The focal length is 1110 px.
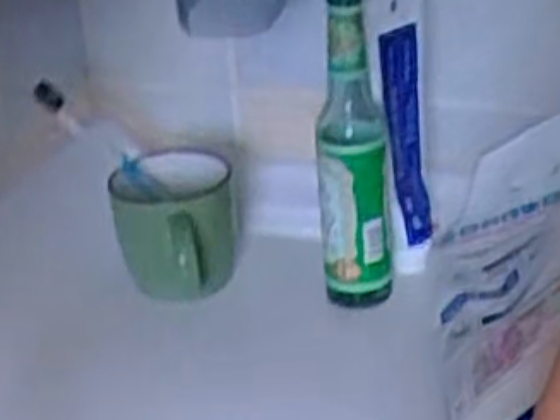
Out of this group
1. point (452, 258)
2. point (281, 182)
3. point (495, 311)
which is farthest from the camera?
point (281, 182)

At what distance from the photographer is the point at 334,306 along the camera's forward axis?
813 millimetres

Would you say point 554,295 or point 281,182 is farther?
point 281,182

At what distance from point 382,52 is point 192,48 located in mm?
156

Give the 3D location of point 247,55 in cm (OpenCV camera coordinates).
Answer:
(-2.4, -11.6, 84.2)

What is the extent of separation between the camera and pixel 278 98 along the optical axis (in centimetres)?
91.5

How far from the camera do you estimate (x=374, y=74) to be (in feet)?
2.45

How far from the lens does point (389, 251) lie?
79.9 cm

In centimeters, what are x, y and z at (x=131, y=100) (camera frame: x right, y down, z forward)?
(-11.7, -8.8, 91.0)

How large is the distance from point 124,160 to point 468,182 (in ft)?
0.85

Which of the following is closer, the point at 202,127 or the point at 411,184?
the point at 411,184

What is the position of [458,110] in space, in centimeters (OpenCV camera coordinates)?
(13.7, -7.6, 84.5)

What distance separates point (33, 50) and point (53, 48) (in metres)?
0.01

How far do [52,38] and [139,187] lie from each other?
0.14 m

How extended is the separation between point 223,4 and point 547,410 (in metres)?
0.43

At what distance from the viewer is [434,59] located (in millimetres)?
813

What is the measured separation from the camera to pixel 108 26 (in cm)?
82.0

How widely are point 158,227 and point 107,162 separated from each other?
0.08 metres

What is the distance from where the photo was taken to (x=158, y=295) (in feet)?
2.68

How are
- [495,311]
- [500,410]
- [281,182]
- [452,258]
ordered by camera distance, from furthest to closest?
[281,182] → [452,258] → [495,311] → [500,410]

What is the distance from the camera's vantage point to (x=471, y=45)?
83.7 centimetres

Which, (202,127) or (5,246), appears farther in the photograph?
(202,127)

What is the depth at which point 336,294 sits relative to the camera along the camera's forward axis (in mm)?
785
